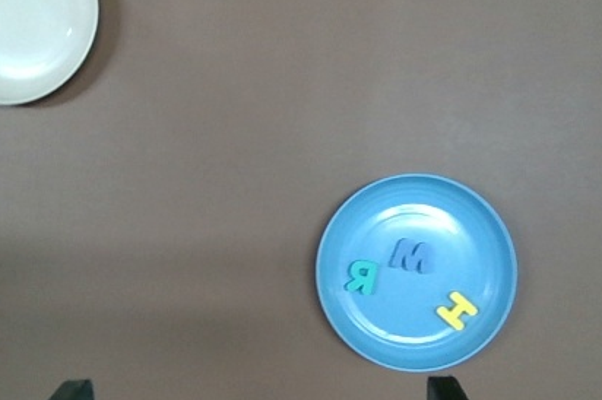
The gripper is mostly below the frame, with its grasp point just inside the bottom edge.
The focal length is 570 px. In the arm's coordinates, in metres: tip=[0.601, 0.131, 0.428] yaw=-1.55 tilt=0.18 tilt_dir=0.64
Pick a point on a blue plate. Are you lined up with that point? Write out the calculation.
Blue plate: pixel (415, 259)
Spot straight below the gripper: (329, 252)
Gap right in the image ~ 0.088 m
Gap up in the image ~ -0.009 m
Image right, in the arm's axes = (cos(yaw), sin(yaw)) = (cos(-1.55), sin(-1.55)) = (0.021, -1.000)
Image up, in the arm's axes = (-sin(yaw), cos(yaw)) = (1.000, 0.021)
Move = gap right * image right + gap up * image up = 0.088 * (0.021, -1.000) + (-0.009) * (1.000, 0.021) = (-0.007, -0.088) m
Target = tip + move = (0.601, 0.131) + (-0.007, -0.088) = (0.594, 0.043) m
Distance to move = sqrt((-0.007)**2 + (-0.088)**2) = 0.088 m
Lined up (within 0.02 m)? 0.088 >= 0.02, so no
